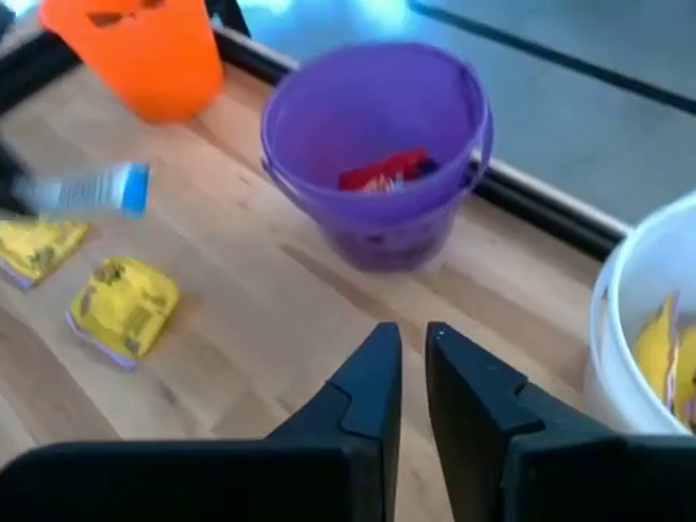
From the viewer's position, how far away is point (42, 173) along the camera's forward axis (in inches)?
19.46

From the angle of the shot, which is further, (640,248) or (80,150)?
(80,150)

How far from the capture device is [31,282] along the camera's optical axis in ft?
1.373

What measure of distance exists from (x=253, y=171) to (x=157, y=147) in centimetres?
11.6

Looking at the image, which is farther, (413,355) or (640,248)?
(413,355)

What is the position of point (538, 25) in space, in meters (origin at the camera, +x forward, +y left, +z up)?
(1.832, -0.763, 0.942)

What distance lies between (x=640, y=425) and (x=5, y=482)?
238 millimetres

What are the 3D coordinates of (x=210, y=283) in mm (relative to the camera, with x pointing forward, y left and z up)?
(392, 112, -18)

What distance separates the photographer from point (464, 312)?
0.344 m

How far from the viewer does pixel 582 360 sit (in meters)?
0.312

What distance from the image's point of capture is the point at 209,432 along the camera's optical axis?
1.075 feet

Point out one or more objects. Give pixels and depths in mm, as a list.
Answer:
- purple cup [379,145]: 399 mm
- white cup [645,290]: 261 mm

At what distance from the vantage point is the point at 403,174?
37.7cm

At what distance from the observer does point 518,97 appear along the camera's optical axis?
1.637m

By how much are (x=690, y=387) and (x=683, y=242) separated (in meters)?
0.081

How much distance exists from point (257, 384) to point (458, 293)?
0.533 ft

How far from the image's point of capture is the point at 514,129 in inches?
61.33

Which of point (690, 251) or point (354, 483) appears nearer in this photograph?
point (354, 483)
